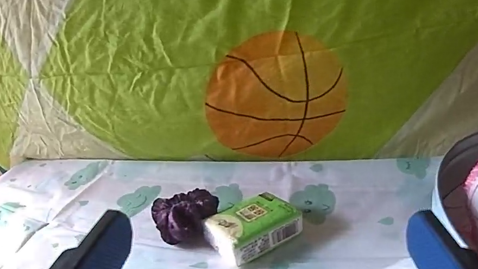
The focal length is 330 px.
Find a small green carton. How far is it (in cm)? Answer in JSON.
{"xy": [264, 221], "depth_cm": 24.8}
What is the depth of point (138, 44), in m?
0.323
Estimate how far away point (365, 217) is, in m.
0.280
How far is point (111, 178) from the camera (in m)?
0.389
